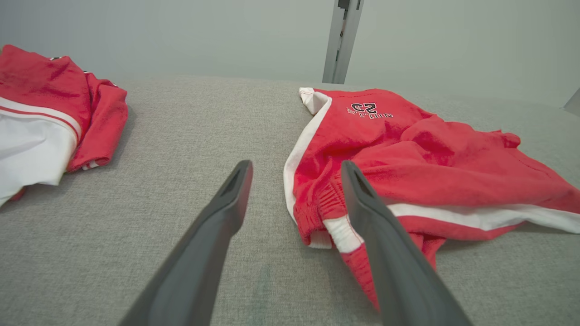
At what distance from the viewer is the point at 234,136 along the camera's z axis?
0.828 feet

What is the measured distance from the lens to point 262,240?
0.167m

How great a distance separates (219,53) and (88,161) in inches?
21.36

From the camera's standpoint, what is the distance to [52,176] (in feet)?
0.570

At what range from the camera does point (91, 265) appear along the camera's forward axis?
5.70 inches

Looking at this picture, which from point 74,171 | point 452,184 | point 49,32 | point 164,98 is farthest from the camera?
point 49,32

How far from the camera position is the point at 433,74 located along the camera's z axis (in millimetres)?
720

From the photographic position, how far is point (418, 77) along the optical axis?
2.376ft

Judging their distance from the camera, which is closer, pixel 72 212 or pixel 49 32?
pixel 72 212

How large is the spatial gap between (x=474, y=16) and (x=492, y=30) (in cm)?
8.8

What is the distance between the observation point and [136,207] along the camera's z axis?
0.586 ft

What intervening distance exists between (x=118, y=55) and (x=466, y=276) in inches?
34.24

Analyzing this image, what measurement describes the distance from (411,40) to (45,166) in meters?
0.822

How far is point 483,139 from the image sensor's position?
9.18 inches

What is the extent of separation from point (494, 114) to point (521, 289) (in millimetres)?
329

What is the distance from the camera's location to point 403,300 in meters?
0.054

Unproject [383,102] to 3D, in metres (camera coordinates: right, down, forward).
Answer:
(0.132, -0.077, 0.316)

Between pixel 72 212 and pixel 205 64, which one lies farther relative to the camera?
pixel 205 64

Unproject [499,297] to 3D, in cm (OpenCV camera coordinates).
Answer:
(15.0, 10.2, 15.0)

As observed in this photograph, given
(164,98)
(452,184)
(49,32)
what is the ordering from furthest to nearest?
(49,32), (164,98), (452,184)

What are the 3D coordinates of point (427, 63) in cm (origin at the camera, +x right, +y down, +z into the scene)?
(43.6, -29.8, 69.6)

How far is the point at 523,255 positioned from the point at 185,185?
293 millimetres
